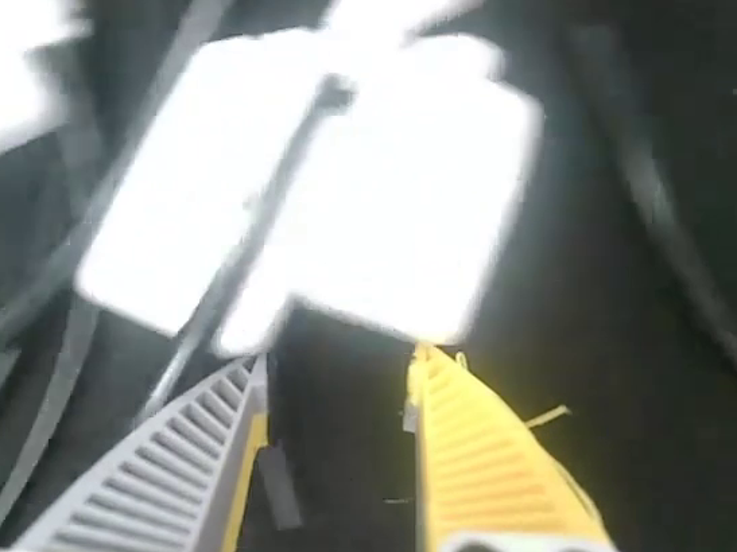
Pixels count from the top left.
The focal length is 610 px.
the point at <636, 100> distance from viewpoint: 14.1 centimeters
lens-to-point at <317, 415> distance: 13.7 centimeters
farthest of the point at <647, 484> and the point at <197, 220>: The point at <647, 484>
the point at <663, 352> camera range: 14.8 centimeters
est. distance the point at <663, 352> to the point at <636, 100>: 5.8 centimeters
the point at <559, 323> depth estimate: 14.3 centimeters
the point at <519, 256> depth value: 14.0 centimeters
